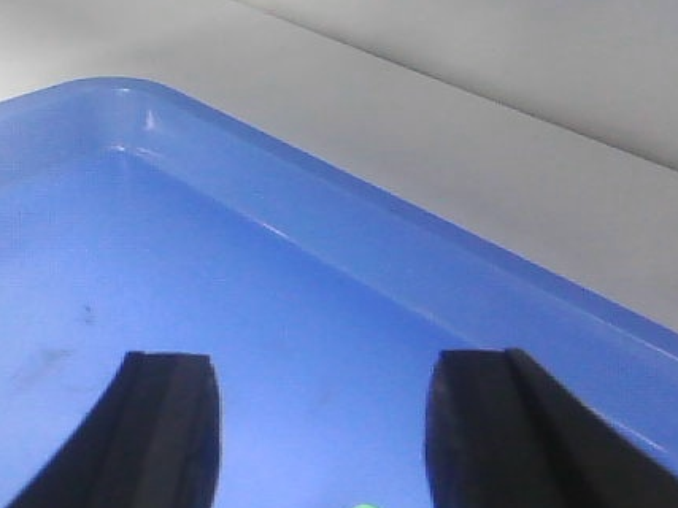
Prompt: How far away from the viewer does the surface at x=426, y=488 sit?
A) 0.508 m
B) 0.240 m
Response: B

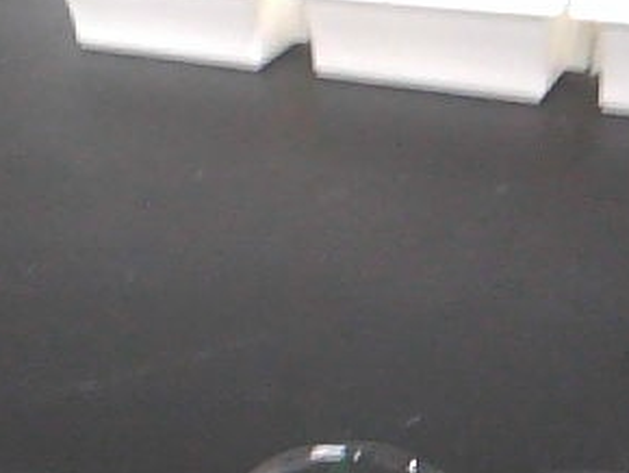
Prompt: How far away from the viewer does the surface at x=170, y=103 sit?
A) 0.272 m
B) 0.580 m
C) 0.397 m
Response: B

